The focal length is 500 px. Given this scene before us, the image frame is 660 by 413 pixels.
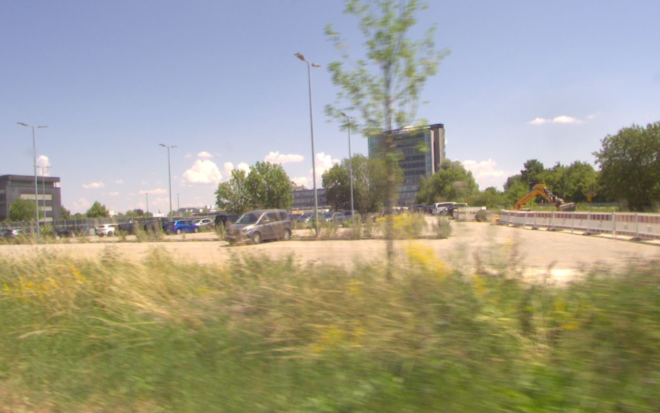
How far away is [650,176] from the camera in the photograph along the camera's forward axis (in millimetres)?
39475

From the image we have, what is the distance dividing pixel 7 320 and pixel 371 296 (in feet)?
15.9

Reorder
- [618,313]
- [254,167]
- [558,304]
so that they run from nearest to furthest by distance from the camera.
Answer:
1. [618,313]
2. [558,304]
3. [254,167]

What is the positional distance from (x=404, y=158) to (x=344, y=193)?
197ft

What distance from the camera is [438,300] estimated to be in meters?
4.61

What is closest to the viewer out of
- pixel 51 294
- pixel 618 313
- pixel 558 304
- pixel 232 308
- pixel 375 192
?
pixel 618 313

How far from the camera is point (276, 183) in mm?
71140

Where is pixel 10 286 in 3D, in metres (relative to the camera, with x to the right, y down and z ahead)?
(-4.88, 1.17, 7.72)

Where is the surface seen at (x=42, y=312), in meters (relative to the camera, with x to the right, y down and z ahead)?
(-3.80, 1.34, 6.67)

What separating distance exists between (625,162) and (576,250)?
2868cm

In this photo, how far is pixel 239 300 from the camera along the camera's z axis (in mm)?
6398

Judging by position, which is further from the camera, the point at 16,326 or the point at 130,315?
the point at 16,326

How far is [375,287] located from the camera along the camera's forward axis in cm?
498

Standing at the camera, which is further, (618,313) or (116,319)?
(116,319)

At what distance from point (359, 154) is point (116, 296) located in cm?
6167

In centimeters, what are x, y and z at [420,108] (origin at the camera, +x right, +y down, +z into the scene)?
(104, -109, 580)

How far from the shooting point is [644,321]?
13.7 feet

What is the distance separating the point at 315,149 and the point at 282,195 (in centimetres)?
4252

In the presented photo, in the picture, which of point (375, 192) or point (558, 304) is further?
point (375, 192)

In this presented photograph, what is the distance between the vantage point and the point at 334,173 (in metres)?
66.1

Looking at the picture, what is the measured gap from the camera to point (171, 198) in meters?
60.9

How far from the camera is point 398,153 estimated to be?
229 inches

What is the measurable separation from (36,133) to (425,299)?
49509mm
